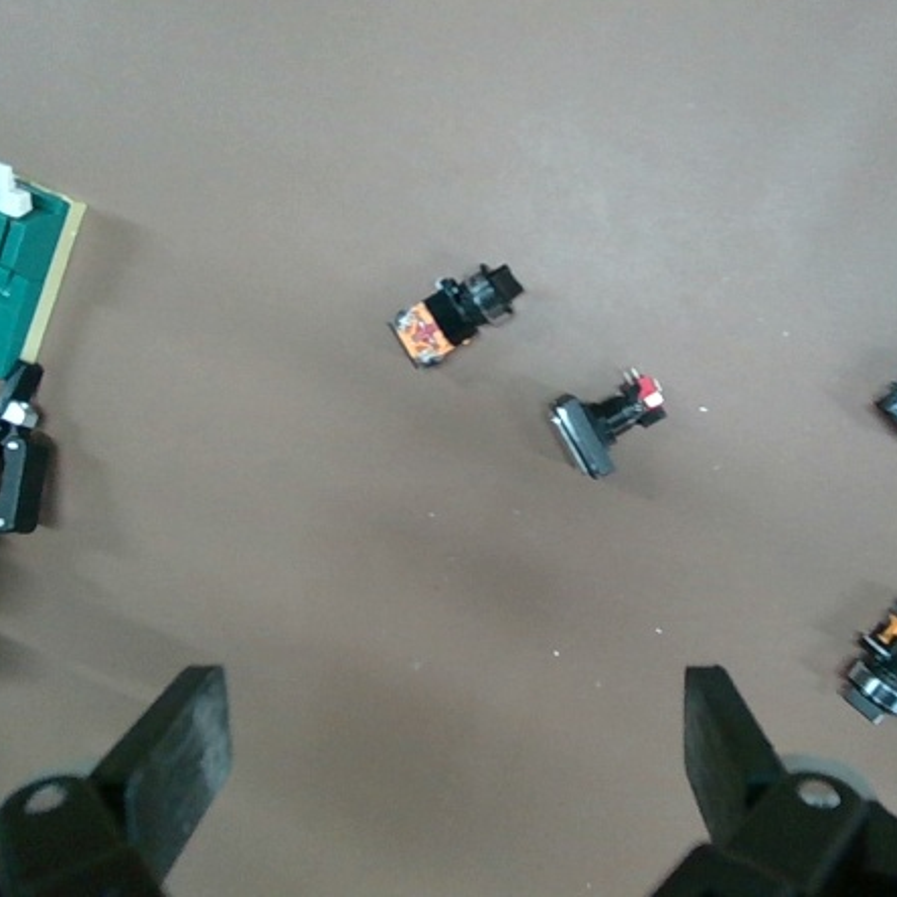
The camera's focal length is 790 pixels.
**does the tool need to go right to center on the load switch near x=5, y=288**
No.

**Would moving the gripper 10 centimeters in its pointing direction leave it still before the load switch near x=5, y=288?**
Yes.

**Find the gripper-frame vertical offset from the pointing axis to the load switch near x=5, y=288.**
10.0 centimeters up.

